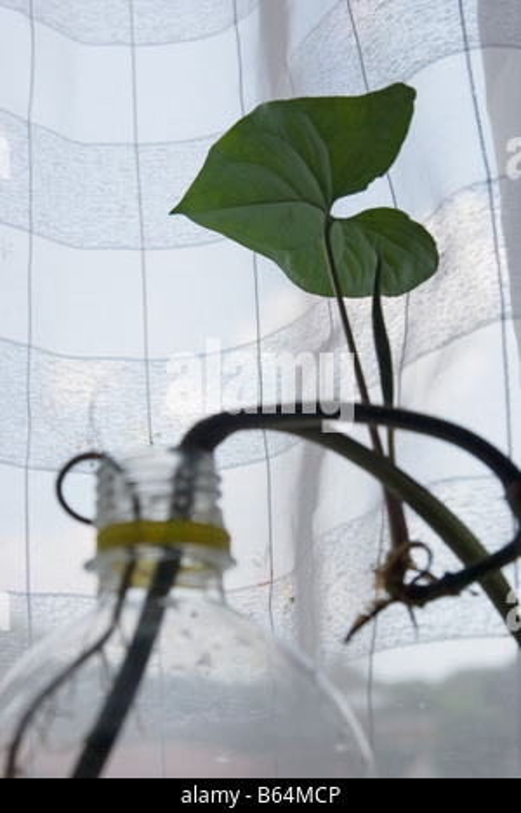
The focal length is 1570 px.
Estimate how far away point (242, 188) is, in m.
0.477
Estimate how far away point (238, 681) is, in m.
0.335
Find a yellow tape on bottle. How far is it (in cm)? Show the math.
Position in the image: (162, 535)
Endpoints: (98, 535), (228, 535)
Apparent size = 228 − 98 = 130 px
Actual size ≈ 2.7 cm
Depth = focal length × actual size / apparent size = 1570 × 2.7 / 130 = 32.6 cm
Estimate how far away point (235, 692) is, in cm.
33.5
